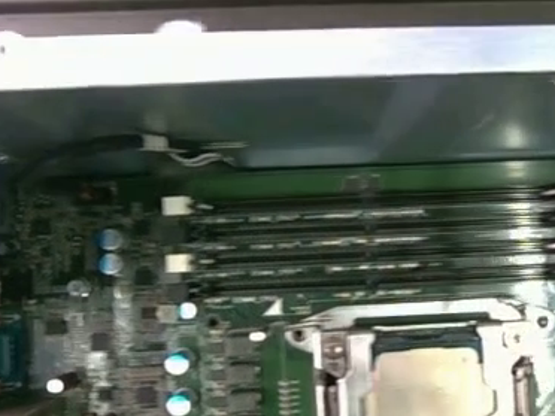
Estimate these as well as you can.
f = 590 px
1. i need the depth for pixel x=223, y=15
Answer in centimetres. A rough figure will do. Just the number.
8
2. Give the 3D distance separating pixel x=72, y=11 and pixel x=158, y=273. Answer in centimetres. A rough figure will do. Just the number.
16
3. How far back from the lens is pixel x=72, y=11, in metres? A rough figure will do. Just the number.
0.08
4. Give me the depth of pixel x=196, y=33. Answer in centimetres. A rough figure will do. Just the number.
8
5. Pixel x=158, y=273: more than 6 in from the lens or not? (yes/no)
yes
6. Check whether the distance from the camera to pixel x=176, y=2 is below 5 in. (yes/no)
yes
